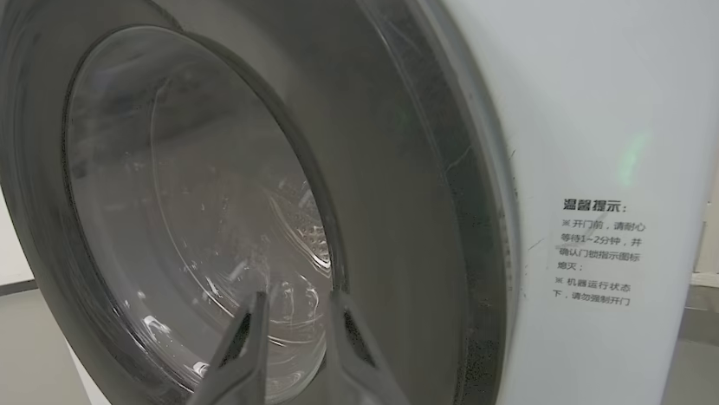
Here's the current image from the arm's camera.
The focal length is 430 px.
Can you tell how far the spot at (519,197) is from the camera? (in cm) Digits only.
21.0
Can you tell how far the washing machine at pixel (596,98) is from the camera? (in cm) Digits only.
18.9
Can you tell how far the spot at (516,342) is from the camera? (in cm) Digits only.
22.4
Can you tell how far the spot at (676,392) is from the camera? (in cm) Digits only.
78.7
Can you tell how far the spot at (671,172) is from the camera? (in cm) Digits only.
18.4
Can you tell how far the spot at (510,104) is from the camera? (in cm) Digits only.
20.4
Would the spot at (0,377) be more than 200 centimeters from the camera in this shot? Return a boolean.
false
